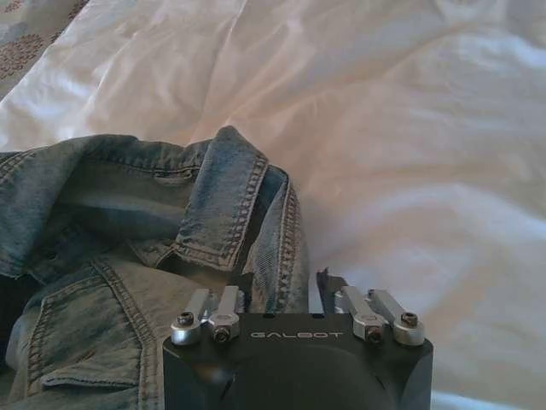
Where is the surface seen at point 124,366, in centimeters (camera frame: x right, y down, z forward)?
(-9.2, 10.1, 21.0)

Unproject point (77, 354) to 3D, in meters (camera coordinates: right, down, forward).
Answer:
(-0.145, 0.112, 0.250)

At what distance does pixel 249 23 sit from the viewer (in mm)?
546

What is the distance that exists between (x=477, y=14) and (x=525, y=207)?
29.1 cm

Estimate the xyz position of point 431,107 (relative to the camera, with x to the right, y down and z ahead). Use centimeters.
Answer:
(18.3, -11.2, 37.5)

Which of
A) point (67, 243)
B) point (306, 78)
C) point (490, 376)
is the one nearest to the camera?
point (490, 376)

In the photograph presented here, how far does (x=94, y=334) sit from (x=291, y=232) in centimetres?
17.4

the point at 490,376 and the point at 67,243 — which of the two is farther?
the point at 67,243

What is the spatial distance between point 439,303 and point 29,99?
71.9 cm

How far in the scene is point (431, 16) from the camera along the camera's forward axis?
0.453 m

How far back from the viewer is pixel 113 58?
0.593 meters

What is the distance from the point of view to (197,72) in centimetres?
52.1

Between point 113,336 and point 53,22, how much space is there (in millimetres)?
3042

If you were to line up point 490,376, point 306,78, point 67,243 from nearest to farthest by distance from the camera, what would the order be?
point 490,376 → point 67,243 → point 306,78

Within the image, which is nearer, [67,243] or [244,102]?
[67,243]

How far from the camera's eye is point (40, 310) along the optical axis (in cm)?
27.5

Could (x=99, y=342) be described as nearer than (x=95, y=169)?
Yes

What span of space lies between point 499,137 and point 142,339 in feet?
1.233

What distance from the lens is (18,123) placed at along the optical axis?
57.6cm

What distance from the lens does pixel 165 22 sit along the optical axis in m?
0.627

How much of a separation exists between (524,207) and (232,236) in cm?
25.1

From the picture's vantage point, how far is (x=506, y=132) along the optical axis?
335 millimetres

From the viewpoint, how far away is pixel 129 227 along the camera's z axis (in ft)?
1.119
